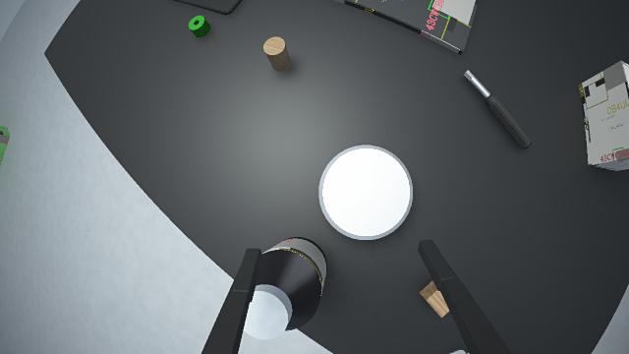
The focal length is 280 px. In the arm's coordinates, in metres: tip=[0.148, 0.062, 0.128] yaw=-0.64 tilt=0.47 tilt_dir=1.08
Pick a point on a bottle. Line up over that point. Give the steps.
Bottle: at (286, 288)
Going straight down, the gripper lands at: (341, 230)
Offset right in the picture ≈ -0.033 m
Offset up in the picture ≈ -0.027 m
Picture right, in the arm's axes = (cos(yaw), sin(yaw)) = (cos(-0.64), sin(-0.64)) = (0.802, -0.597)
Picture up, in the arm's axes = (-sin(yaw), cos(yaw)) = (0.597, 0.802)
Move = offset right × picture right + offset up × picture up = -0.033 × (0.802, -0.597) + (-0.027) × (0.597, 0.802) = (-0.043, -0.002) m
Goal = tip + move = (0.148, 0.062) + (-0.043, -0.002) = (0.105, 0.060) m
Length of the move = √((-0.043)² + (-0.002)²) = 0.043 m
Lined up already (within 0.02 m)? 0.043 ≥ 0.02, so no
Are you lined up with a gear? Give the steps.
Gear: at (200, 26)
Going straight down, the gripper lands at: (341, 230)
Offset right in the picture ≈ -0.160 m
Offset up in the picture ≈ 0.243 m
Picture right, in the arm's axes = (cos(yaw), sin(yaw)) = (cos(-0.64), sin(-0.64)) = (0.802, -0.597)
Picture up, in the arm's axes = (-sin(yaw), cos(yaw)) = (0.597, 0.802)
Move = offset right × picture right + offset up × picture up = -0.160 × (0.802, -0.597) + 0.243 × (0.597, 0.802) = (0.017, 0.290) m
Goal = tip + move = (0.148, 0.062) + (0.017, 0.290) = (0.165, 0.352) m
Length of the move = √(0.017² + 0.290²) = 0.290 m
Lined up (within 0.02 m)? 0.290 ≥ 0.02, so no
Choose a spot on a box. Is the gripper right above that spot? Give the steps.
Box: at (607, 117)
Going straight down, the gripper lands at: (341, 230)
Offset right in the picture ≈ 0.349 m
Offset up in the picture ≈ 0.105 m
Picture right, in the arm's axes = (cos(yaw), sin(yaw)) = (cos(-0.64), sin(-0.64)) = (0.802, -0.597)
Picture up, in the arm's axes = (-sin(yaw), cos(yaw)) = (0.597, 0.802)
Move = offset right × picture right + offset up × picture up = 0.349 × (0.802, -0.597) + 0.105 × (0.597, 0.802) = (0.343, -0.124) m
Goal = tip + move = (0.148, 0.062) + (0.343, -0.124) = (0.491, -0.062) m
Length of the move = √(0.343² + (-0.124)²) = 0.365 m
Lined up (within 0.02 m)? 0.365 ≥ 0.02, so no
